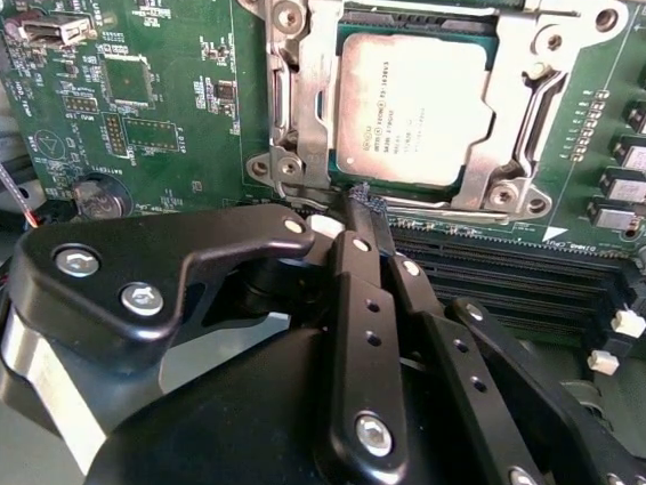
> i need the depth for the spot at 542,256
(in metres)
0.155
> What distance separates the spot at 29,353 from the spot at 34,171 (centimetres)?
15.3
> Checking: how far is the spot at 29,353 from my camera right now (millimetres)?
74
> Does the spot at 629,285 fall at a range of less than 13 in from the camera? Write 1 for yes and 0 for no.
1
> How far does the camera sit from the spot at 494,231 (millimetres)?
156
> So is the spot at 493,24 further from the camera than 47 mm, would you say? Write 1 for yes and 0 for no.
1
